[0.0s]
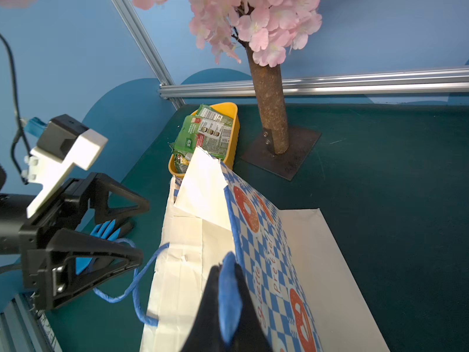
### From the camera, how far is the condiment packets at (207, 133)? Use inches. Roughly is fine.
About 20 inches.

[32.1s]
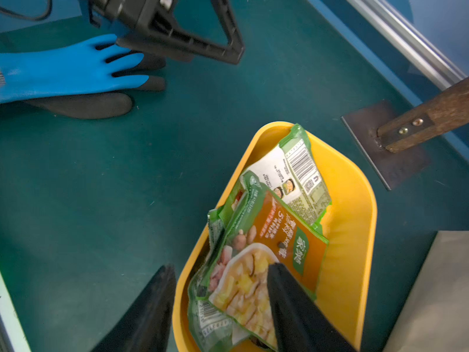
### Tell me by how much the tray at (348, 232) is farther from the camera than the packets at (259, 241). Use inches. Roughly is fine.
About 3 inches.

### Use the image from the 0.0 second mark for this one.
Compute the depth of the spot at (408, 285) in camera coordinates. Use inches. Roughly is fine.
About 12 inches.

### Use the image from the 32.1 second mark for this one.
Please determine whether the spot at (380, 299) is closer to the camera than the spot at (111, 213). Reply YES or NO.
NO.

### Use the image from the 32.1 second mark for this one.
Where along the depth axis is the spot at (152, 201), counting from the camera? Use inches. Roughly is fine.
About 9 inches.

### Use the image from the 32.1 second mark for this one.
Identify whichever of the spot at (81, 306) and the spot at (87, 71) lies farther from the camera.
The spot at (87, 71).

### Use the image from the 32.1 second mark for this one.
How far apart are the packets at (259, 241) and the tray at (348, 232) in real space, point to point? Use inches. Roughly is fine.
About 5 inches.

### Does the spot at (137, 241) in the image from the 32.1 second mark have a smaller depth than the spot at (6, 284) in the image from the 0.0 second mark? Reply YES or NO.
YES.

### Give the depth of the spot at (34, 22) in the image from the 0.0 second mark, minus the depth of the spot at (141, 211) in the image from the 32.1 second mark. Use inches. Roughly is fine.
7 inches.

